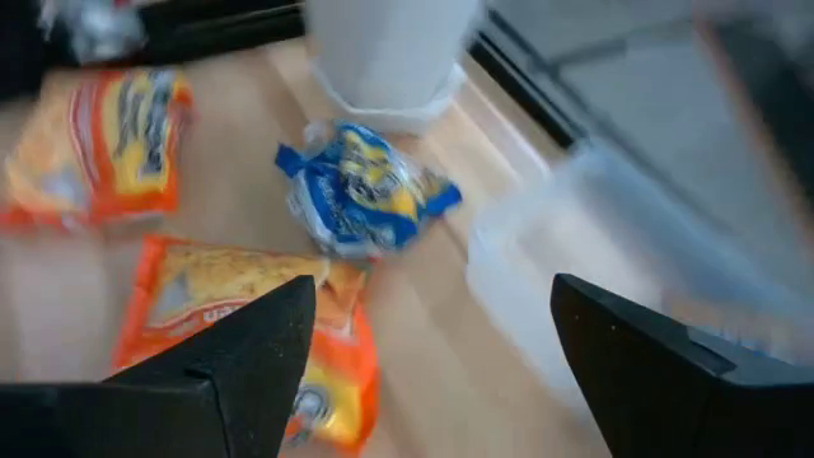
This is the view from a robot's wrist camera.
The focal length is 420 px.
Input: In the camera image, which one lacks the other on its left side: the orange-red noodle packet @ [199, 280] or the crinkly blue-and-yellow soy sauce packet @ [365, 197]?
Output: The orange-red noodle packet
Input: Swiping on a touchscreen showing this image from the orange-red noodle packet @ [199, 280] straight over to the crinkly blue-and-yellow soy sauce packet @ [365, 197], would the swipe go right or left?
Output: Right
